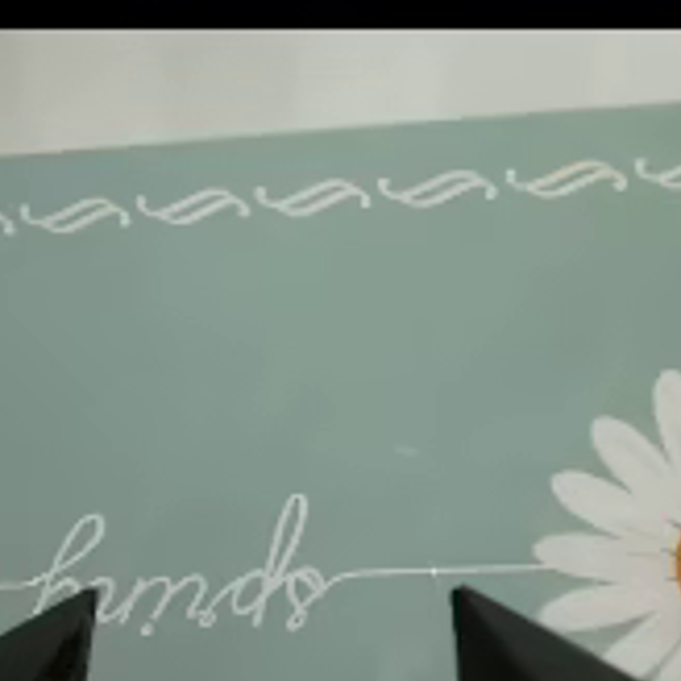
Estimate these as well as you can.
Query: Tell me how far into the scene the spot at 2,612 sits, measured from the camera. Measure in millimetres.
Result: 302 mm
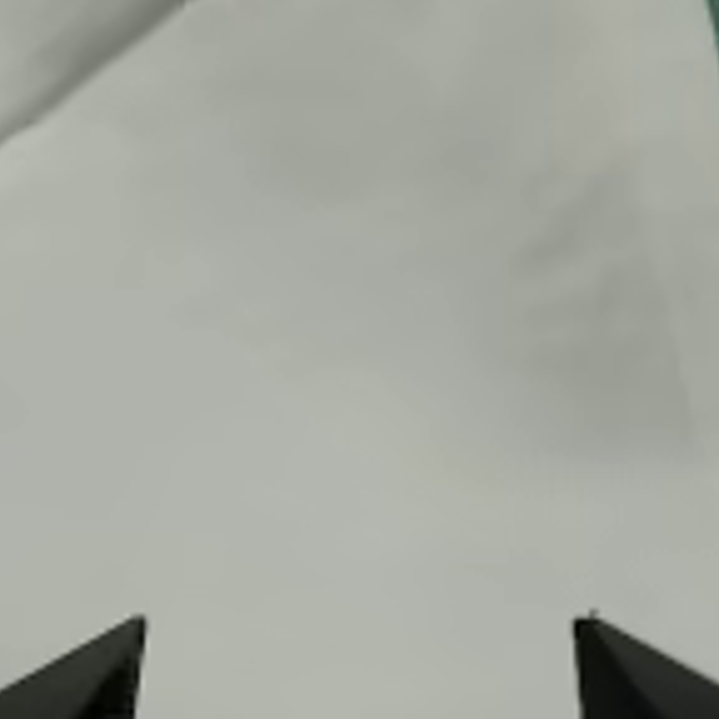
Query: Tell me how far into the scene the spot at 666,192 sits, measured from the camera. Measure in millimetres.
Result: 209 mm
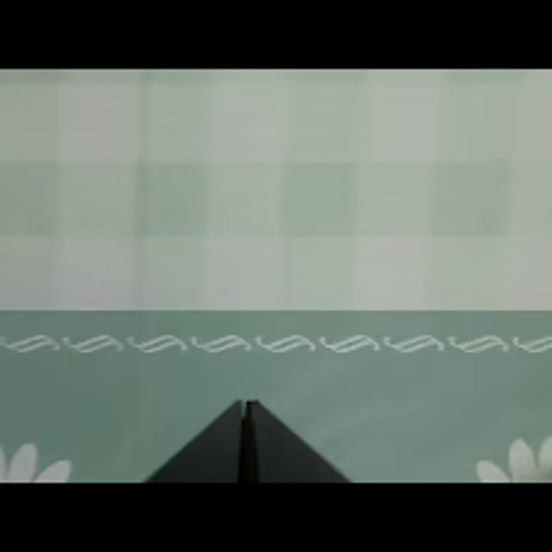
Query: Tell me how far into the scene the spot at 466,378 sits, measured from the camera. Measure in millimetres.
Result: 314 mm
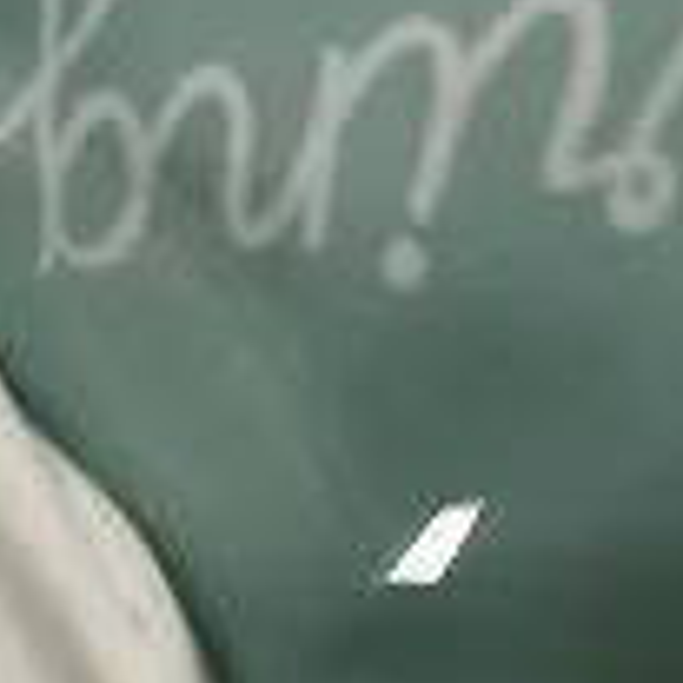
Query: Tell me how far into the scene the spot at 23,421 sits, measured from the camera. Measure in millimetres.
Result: 161 mm
